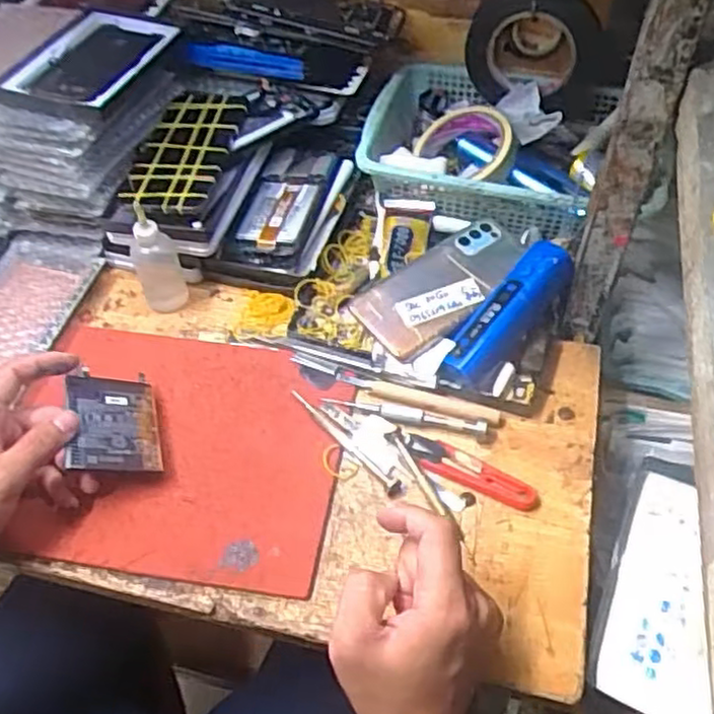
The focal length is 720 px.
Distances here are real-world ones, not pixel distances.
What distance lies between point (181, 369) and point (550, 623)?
1.070 ft

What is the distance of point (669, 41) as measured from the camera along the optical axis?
0.417 metres

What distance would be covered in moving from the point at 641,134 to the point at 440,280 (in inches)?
7.19

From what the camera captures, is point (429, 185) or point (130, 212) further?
point (429, 185)

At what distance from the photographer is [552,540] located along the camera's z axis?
48.0 cm

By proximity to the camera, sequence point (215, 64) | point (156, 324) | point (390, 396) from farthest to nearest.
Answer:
point (215, 64) > point (156, 324) > point (390, 396)

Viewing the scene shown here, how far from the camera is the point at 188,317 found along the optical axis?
0.612 metres

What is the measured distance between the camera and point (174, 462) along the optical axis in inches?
20.27

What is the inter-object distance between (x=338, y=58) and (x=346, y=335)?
0.273 m

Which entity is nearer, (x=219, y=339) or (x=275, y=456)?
(x=275, y=456)

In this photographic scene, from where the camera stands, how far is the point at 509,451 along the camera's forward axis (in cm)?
52.9

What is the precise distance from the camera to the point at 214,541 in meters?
0.477

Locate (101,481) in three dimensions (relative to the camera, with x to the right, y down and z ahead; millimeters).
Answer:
(-174, 85, 494)

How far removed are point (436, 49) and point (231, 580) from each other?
1.801 feet

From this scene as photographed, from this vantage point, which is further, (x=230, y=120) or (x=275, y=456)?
(x=230, y=120)

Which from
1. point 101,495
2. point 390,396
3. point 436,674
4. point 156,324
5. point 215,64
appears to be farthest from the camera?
point 215,64

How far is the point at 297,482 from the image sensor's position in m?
0.502

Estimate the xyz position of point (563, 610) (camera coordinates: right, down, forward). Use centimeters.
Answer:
(12.9, 15.8, 45.0)

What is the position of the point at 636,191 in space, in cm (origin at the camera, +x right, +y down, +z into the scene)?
(19.1, -11.3, 49.4)

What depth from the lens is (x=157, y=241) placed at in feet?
1.883

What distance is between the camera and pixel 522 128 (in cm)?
67.7

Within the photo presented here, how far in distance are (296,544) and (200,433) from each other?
0.117 meters

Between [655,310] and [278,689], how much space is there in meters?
0.507
